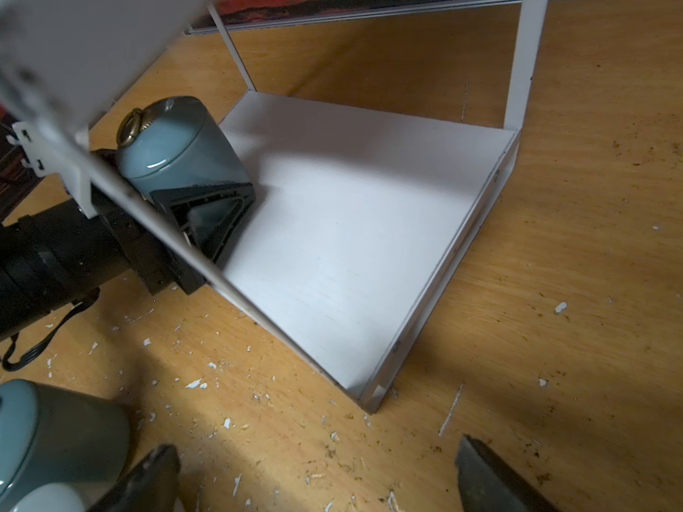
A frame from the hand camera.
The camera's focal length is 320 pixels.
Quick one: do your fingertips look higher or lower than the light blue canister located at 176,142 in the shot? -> lower
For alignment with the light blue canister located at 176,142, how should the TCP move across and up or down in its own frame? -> left 9.1 centimetres; up 7.0 centimetres
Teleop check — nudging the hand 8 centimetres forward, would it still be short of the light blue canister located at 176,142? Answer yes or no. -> yes
